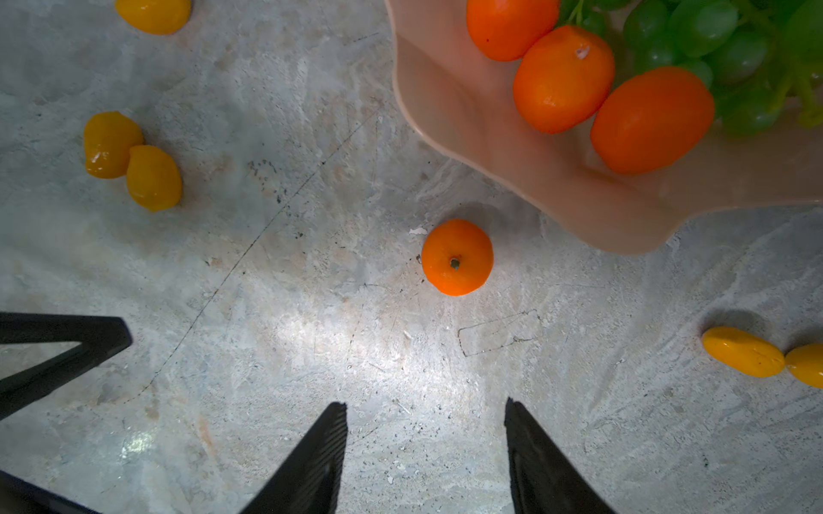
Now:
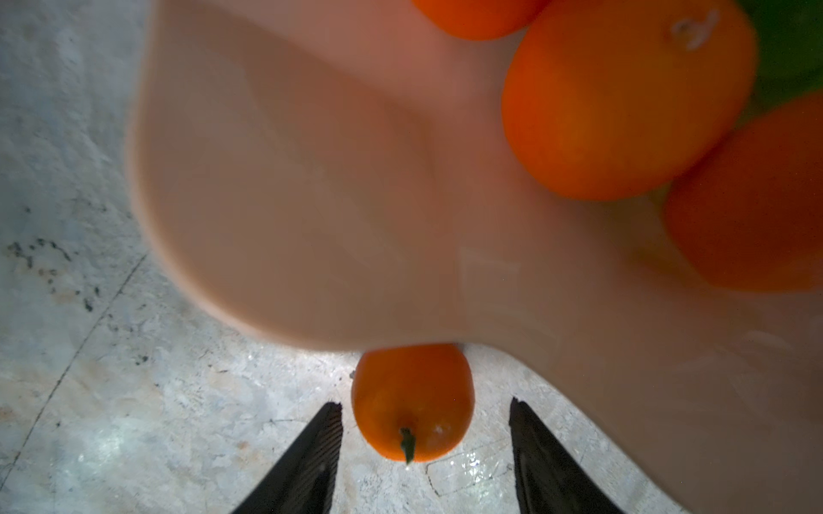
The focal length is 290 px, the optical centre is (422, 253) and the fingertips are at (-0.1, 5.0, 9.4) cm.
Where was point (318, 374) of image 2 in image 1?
[397, 254]
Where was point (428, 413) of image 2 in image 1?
[467, 254]
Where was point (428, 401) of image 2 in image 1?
[467, 248]
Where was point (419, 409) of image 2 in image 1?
[463, 252]
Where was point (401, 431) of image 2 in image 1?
[451, 261]
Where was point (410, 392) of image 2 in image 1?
[458, 242]
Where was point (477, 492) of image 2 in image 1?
[492, 357]
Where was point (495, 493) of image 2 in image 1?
[504, 357]
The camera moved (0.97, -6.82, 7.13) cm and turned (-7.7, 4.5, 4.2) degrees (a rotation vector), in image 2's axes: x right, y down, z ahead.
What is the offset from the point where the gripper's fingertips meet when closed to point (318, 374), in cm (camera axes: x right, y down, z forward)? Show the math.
Match in image 1: (397, 254)
Lens distortion: small
With the camera's turn undone = (397, 254) rotated by (7.7, -4.5, -4.2) degrees = (372, 217)
Parallax in y = 217 − 374 = -157 px
Pixels from centre = 217 − 253 = -36 px
Depth = (focal length × move down − pixels from centre × move ahead) / parallax = (290 × (-6.82) − (-36) × 7.13) / (-157) = (-1977.8 − (-256.68)) / (-157) = -1721.12 / (-157) = 11.0 cm
Right of the camera ≈ -4.0 cm
Down from the camera ≈ 4.3 cm
From the fingertips = (right, down, depth) − fingertips = (-4.0, 4.3, 11.0) − (-0.1, 5.0, 9.4) = (-3.9, -0.7, 1.6) cm
Would closing now pinch that exact spot? no
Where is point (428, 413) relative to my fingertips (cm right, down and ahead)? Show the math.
Match in image 1: (467, 254)
Lens distortion: small
With the camera's turn undone = (467, 254) rotated by (7.7, -4.5, -4.2) degrees = (443, 213)
Parallax in y = 213 − 413 = -200 px
Pixels from centre = 213 − 253 = -40 px
Depth = (focal length × move down − pixels from centre × move ahead) / parallax = (290 × (-6.82) − (-40) × 7.13) / (-200) = (-1977.8 − (-285.2)) / (-200) = -1692.6 / (-200) = 8.5 cm
Right of the camera ≈ 0.2 cm
Down from the camera ≈ 4.4 cm
From the fingertips = (right, down, depth) − fingertips = (0.2, 4.4, 8.5) − (-0.1, 5.0, 9.4) = (0.3, -0.6, -0.9) cm
Would closing now pinch that exact spot? yes
